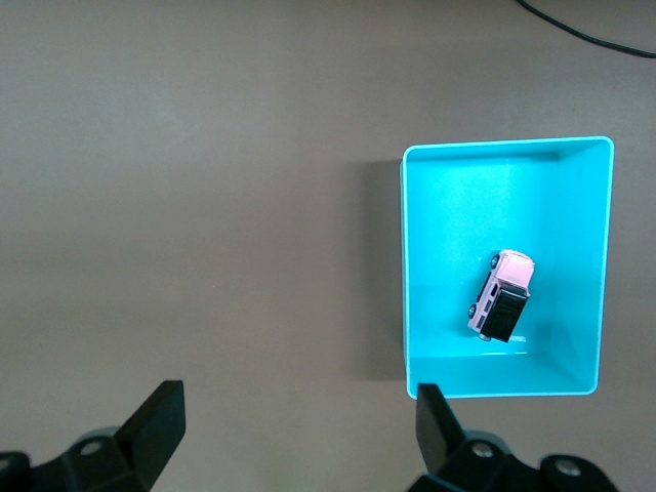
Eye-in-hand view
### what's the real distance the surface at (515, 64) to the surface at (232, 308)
0.525 m

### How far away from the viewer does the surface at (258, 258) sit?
0.585 m

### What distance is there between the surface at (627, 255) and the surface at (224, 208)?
0.582 m

